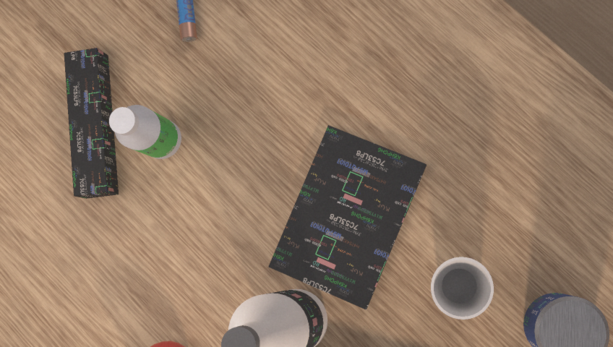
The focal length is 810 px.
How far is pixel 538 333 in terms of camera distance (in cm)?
82.8

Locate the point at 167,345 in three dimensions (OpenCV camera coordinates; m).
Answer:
(-0.164, 0.202, 0.949)

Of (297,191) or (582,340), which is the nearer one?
(582,340)

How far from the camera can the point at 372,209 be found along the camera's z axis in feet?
3.172

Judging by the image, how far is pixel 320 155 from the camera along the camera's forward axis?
0.984 metres

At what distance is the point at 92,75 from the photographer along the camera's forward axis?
1.010 m

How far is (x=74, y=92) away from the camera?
3.318ft

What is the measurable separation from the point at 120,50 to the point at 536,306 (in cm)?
60.4

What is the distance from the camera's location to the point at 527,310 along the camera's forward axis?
0.927 meters

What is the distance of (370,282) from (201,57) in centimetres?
35.6

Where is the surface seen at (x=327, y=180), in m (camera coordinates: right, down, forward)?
(0.026, 0.008, 0.979)

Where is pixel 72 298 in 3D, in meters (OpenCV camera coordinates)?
(-0.296, 0.159, 1.022)

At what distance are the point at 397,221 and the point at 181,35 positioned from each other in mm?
358

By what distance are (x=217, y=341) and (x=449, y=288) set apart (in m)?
0.289

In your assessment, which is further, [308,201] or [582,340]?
[308,201]

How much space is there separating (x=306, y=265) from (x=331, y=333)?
0.087 meters

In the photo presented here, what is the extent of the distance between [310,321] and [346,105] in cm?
28.8

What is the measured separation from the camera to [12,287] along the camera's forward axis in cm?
103.6

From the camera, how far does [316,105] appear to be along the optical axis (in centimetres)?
100.2

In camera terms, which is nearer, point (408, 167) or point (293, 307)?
point (293, 307)

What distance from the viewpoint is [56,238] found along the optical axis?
1034mm
